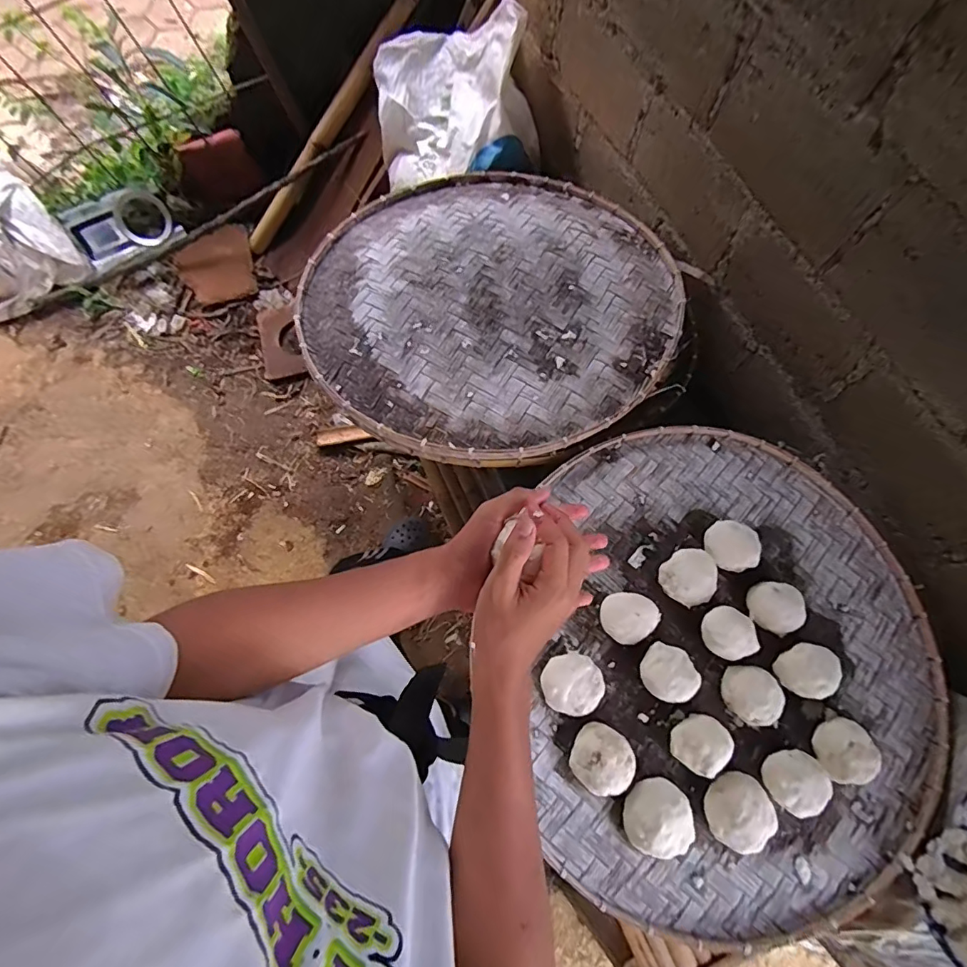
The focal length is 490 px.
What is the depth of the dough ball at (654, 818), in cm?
66.7
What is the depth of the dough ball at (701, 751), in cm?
68.6
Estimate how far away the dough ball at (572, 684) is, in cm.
71.0
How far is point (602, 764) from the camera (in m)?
0.652
